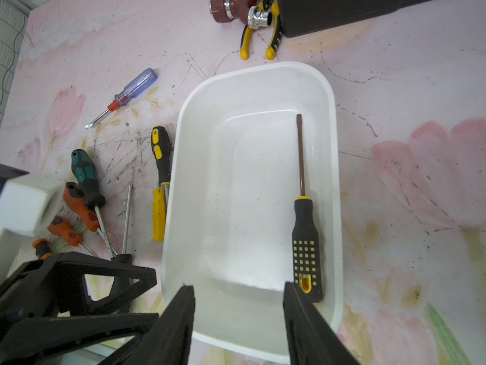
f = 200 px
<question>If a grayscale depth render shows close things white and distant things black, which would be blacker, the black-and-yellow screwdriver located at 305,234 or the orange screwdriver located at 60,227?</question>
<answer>the orange screwdriver</answer>
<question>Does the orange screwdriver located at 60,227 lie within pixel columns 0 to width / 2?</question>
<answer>yes</answer>
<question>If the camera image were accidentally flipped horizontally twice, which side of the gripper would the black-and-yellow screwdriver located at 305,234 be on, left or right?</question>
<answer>right</answer>
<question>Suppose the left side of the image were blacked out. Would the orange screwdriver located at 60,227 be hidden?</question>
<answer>yes</answer>
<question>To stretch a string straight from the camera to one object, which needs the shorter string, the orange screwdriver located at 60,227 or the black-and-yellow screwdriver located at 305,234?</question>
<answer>the black-and-yellow screwdriver</answer>
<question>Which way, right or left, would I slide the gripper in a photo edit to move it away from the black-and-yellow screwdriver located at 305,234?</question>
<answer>left</answer>
